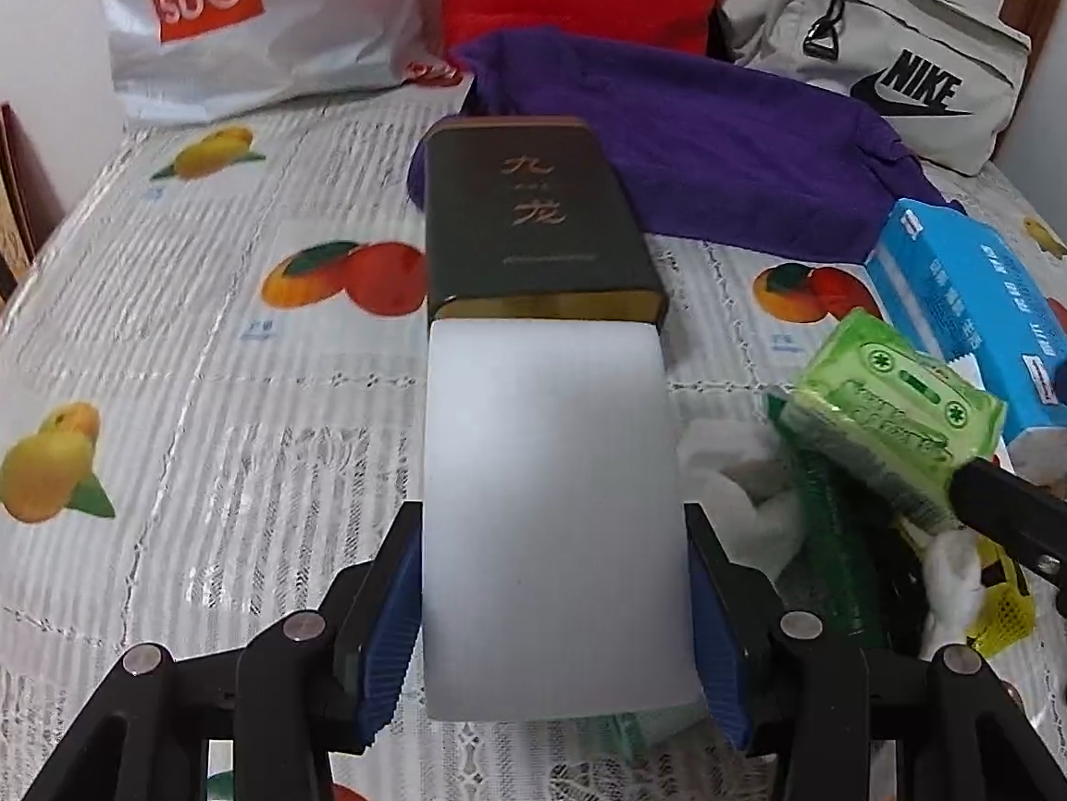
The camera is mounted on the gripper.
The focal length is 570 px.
Assuming the lens faces south, is the white foam block near x=552, y=507 east or west of the blue tissue pack?
East

A person stands opposite the camera, facing it. Is 'reach left from the blue tissue pack' the right advice for getting the white foam block near x=552, y=507?
No

Starting at the camera, which would the arm touch after the shorter straight move, the white foam block near x=552, y=507 or the blue tissue pack?
The white foam block

Viewing this photo on a small screen that starts at the top and scrolls down, which of the white foam block near x=552, y=507 or the blue tissue pack comes into view last?
The white foam block

Suppose you tipped the photo onto its side so its top edge faced right. Which of the blue tissue pack or the white foam block near x=552, y=507 would sit nearer the left edge?
The white foam block

